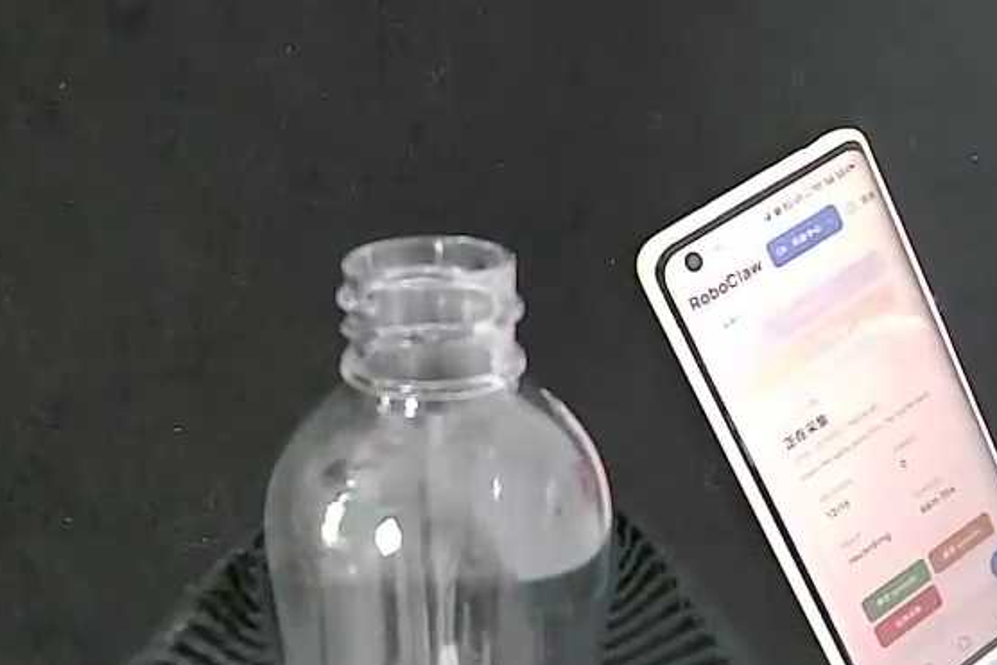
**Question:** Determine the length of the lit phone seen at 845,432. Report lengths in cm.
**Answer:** about 15.5 centimetres

